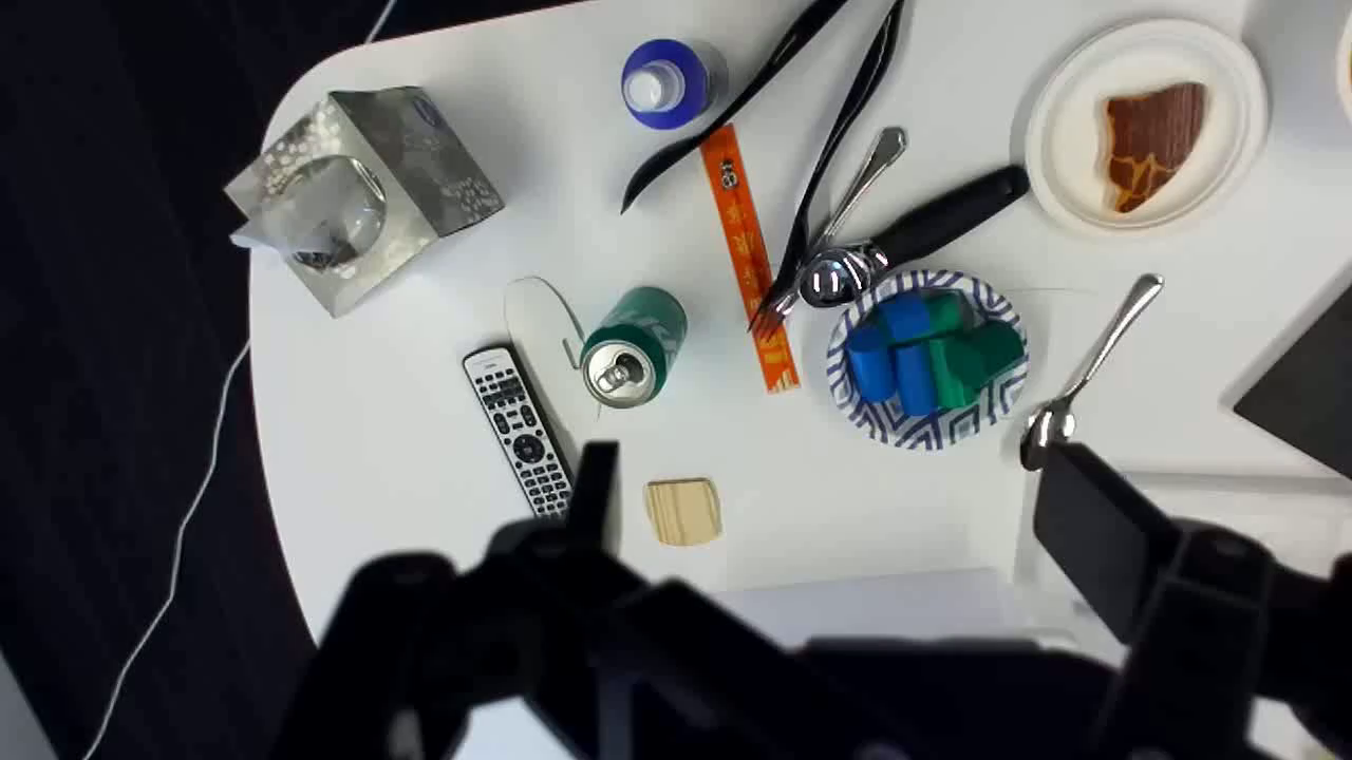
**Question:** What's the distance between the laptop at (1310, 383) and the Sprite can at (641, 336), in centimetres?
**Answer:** 52.0

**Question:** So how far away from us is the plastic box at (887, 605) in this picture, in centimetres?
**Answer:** 71.0

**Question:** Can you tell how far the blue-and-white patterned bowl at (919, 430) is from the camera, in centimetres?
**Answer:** 63.3

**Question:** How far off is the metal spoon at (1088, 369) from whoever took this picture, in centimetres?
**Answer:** 62.6

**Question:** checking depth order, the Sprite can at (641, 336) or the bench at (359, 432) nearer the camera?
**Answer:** Sprite can

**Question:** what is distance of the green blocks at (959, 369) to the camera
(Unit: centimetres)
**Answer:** 57.6

